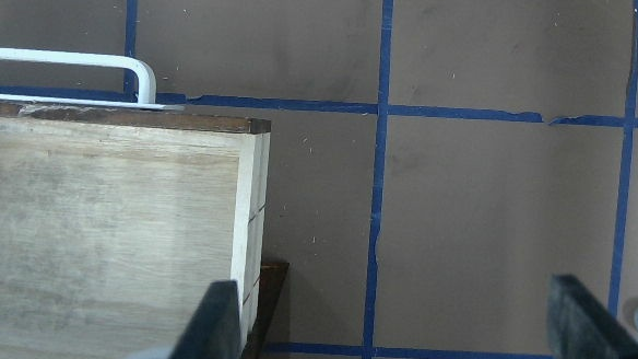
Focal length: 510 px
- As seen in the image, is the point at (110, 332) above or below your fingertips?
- The point at (110, 332) appears below the fingertips in the image.
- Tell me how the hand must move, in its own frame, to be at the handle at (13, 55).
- It's 23.7 centimeters left, 7.3 centimeters up and 18.0 centimeters forward in the gripper's frame.
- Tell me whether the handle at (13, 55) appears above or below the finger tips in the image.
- The handle at (13, 55) appears above the finger tips in the image.
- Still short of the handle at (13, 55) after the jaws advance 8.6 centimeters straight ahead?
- yes
